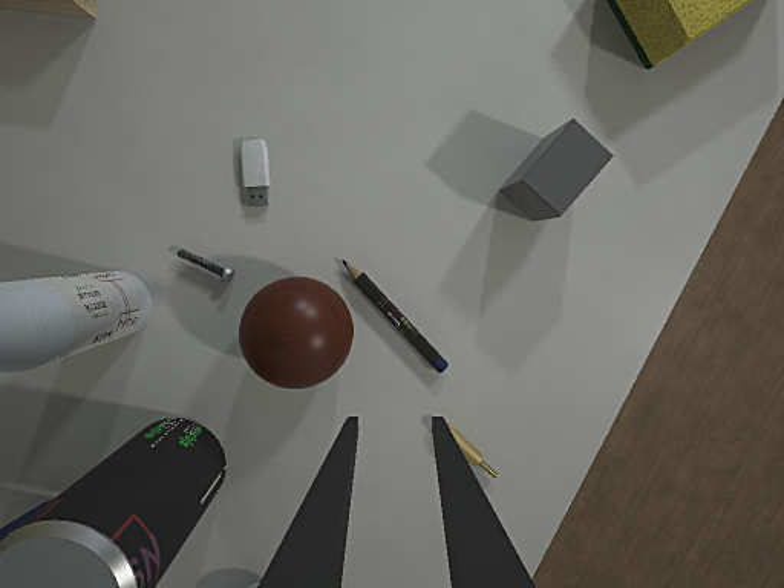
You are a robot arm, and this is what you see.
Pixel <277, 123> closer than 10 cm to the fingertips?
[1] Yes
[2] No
[2] No
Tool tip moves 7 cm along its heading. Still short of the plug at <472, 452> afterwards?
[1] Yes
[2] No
[1] Yes
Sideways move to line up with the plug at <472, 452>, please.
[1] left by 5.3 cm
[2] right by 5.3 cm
[2] right by 5.3 cm
